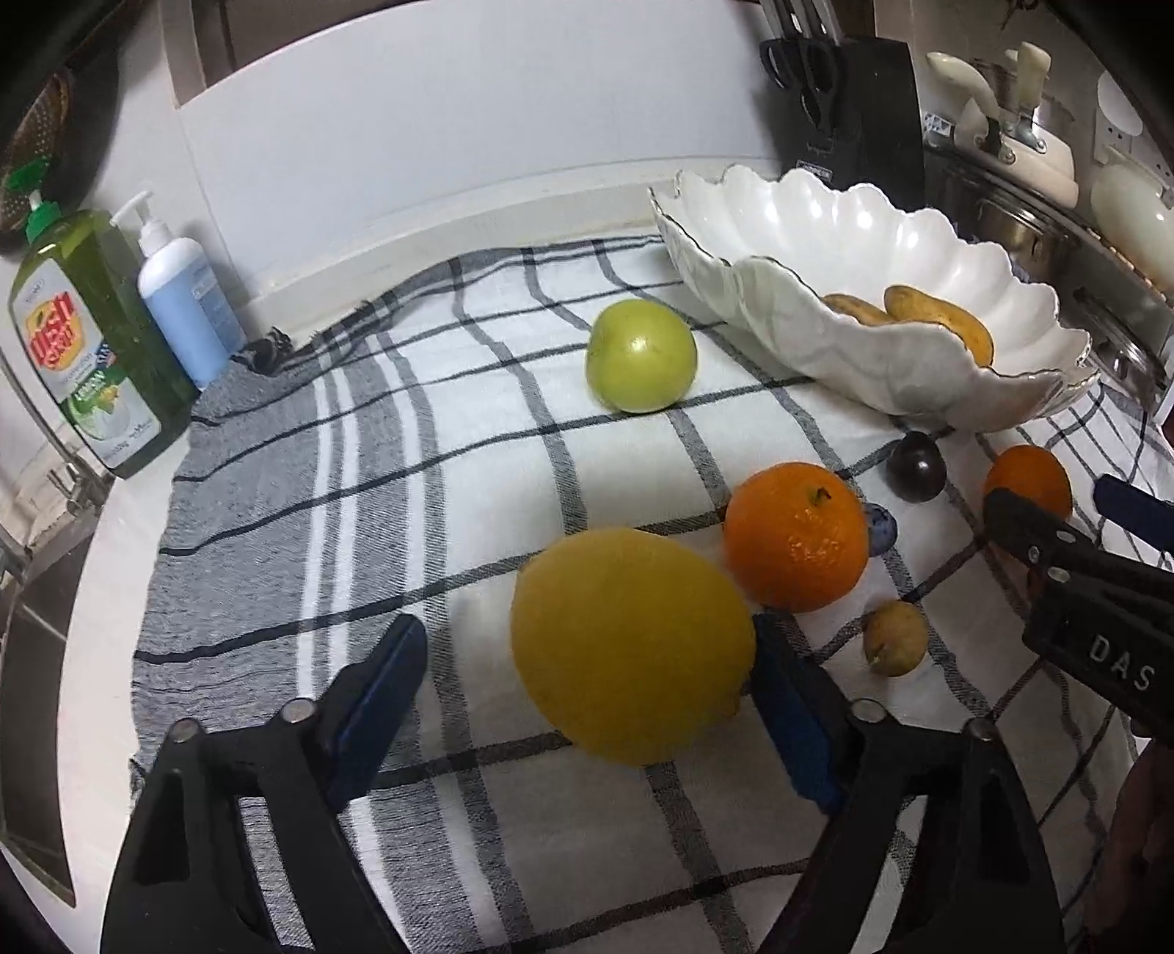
Give the position of the green apple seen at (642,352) in the camera frame (x right, y down, z forward), in mm. Answer: (23, -56, 167)
